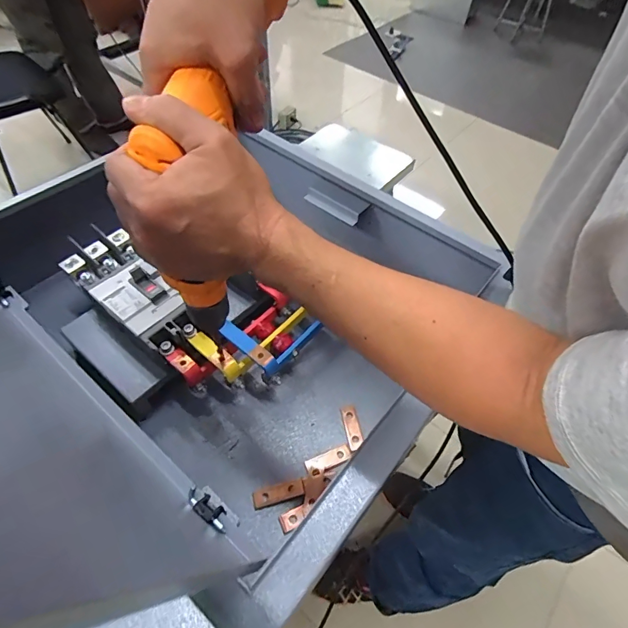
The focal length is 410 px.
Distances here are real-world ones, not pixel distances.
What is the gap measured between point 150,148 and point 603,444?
290mm

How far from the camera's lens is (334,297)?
271mm

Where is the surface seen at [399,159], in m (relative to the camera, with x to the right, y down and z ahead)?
(0.289, -0.519, 1.353)

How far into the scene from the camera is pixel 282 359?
54.2cm

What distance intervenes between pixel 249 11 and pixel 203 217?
127mm

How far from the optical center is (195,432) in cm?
53.5

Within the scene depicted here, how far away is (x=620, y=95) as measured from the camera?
0.20 meters

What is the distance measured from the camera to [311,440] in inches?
21.00

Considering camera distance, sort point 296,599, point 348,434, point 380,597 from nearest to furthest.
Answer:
point 296,599 < point 348,434 < point 380,597

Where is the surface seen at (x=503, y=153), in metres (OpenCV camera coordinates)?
(1.081, -0.910, 2.266)

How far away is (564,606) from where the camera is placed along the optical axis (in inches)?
42.47

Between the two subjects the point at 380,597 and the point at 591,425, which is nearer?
the point at 591,425

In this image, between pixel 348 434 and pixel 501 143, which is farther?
pixel 501 143

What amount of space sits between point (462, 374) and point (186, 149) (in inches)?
8.65

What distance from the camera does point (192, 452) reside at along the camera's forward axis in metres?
0.52

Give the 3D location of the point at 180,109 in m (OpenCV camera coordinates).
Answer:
(-0.078, -0.120, 0.240)

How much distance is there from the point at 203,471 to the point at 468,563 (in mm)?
380

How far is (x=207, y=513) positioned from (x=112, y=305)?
0.28 m

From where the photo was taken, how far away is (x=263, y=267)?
28.6 centimetres

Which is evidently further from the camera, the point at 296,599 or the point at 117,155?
the point at 296,599

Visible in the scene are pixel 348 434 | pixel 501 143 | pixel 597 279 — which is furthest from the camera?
pixel 501 143

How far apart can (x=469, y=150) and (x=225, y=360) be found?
228.8 centimetres

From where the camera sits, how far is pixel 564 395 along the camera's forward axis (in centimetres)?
20.3
